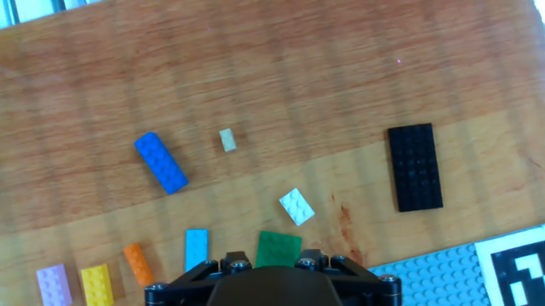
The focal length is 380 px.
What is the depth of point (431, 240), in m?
0.286
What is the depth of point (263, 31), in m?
0.296
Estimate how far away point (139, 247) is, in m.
0.292
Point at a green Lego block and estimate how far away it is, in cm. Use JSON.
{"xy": [278, 249], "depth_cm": 28.8}
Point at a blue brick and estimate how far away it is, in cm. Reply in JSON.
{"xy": [150, 147], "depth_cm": 28.7}
